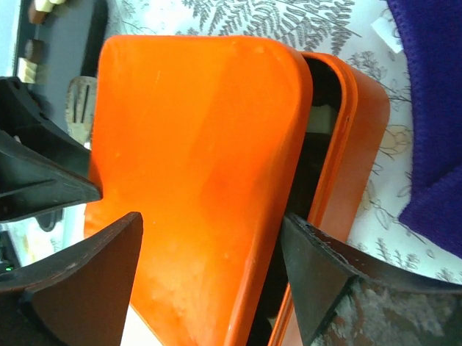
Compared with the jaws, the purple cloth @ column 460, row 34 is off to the right.
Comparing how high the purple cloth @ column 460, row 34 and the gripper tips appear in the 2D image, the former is higher.
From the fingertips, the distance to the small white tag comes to 13.6 cm.
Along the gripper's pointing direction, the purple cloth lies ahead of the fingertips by 4.8 cm.
